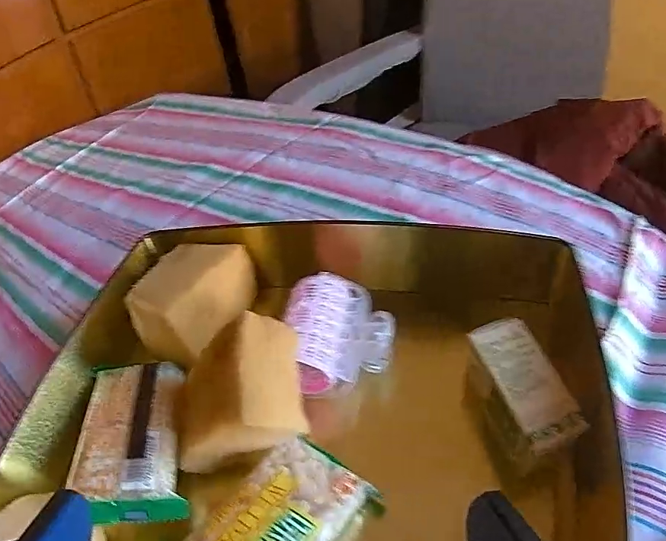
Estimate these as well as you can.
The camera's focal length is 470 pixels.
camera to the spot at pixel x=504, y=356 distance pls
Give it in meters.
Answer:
I'd estimate 0.216 m.
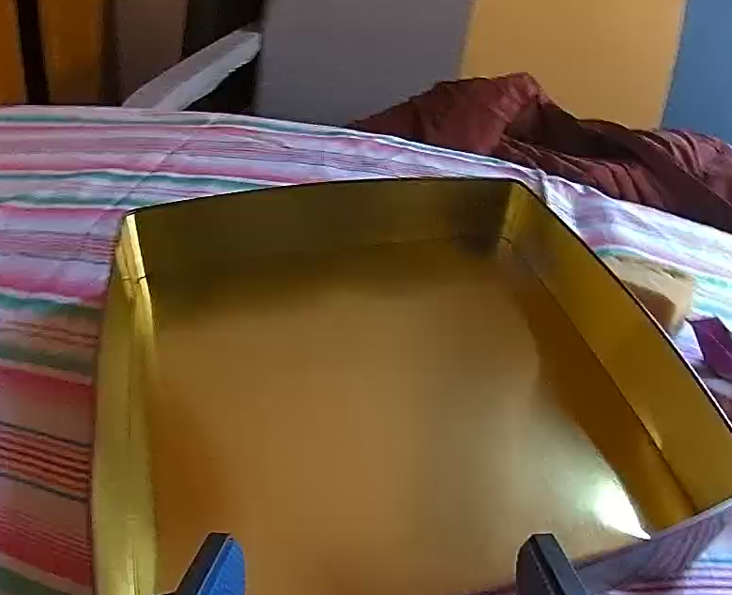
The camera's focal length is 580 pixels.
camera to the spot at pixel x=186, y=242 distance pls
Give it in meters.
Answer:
I'd estimate 0.369 m.
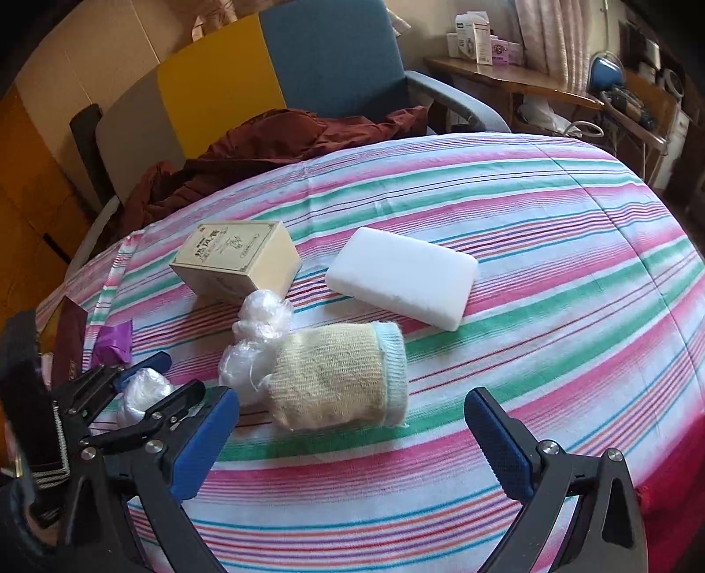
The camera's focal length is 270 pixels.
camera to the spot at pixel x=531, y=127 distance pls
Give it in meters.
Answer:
I'd estimate 0.565 m.
